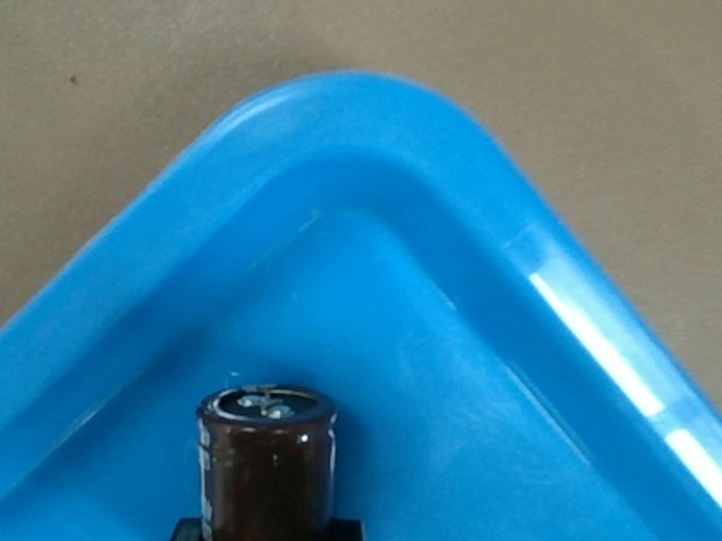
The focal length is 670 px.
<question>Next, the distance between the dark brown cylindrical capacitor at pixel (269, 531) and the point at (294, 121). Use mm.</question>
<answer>Somewhere around 80 millimetres.</answer>
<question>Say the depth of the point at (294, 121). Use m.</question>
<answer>That's 0.121 metres.</answer>
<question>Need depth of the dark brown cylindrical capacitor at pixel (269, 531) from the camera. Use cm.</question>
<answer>About 12.9 centimetres.</answer>
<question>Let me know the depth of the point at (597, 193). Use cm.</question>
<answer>Roughly 15.7 centimetres from the viewpoint.</answer>
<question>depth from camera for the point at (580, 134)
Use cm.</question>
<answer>Estimated at 15.5 centimetres.</answer>
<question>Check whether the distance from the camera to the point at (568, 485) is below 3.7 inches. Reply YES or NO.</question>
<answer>NO</answer>
